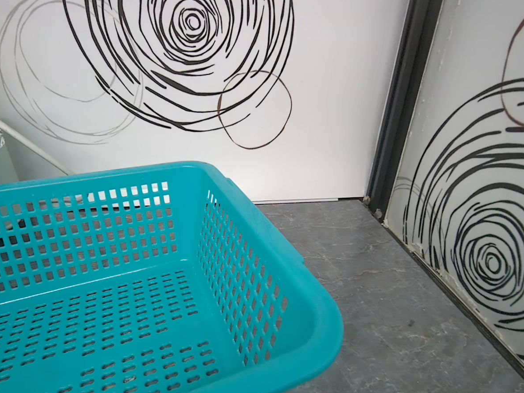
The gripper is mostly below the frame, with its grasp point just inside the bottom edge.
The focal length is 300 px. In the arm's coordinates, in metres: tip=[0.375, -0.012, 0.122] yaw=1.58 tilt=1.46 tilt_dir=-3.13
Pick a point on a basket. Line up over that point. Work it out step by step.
Basket: pixel (122, 291)
Where the gripper would land: below the image
Gap right in the image ≈ -0.131 m
Gap up in the image ≈ 0.171 m
Image right, in the arm's axes = (cos(yaw), sin(yaw)) = (cos(1.58), sin(1.58)) = (-0.009, 1.000)
Image up, in the arm's axes = (-sin(yaw), cos(yaw)) = (-1.000, -0.009)
Move = gap right × image right + gap up × image up = -0.131 × (-0.009, 1.000) + 0.171 × (-1.000, -0.009) = (-0.170, -0.133) m
Target = tip + move = (0.375, -0.012) + (-0.170, -0.133) = (0.205, -0.145) m
Distance to move = √((-0.170)² + (-0.133)²) = 0.216 m
Lined up already (within 0.02 m)? 0.216 ≥ 0.02, so no
